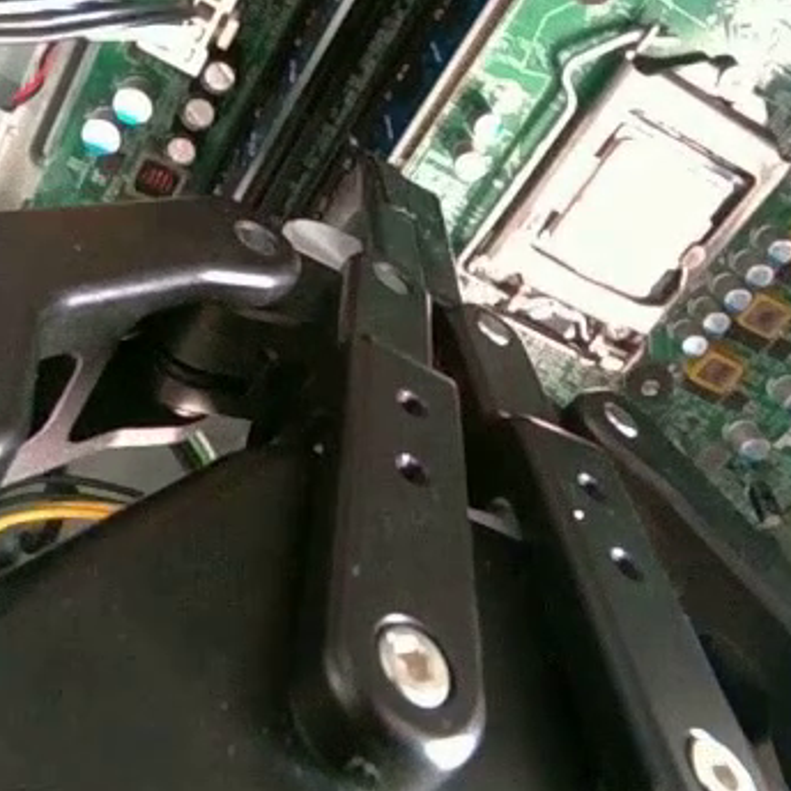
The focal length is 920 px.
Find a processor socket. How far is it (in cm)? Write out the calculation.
Location: (638, 194)
Endpoints: (527, 317), (721, 102)
Apparent size = sqrt((721 - 527)^2 + (317 - 102)^2) = 290 px
True size: about 6.3 cm
Depth = focal length * true size / apparent size = 920 * 6.3 / 290 = 20.0 cm
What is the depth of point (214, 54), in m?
0.177
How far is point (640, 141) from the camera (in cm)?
19.2
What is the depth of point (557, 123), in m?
0.191
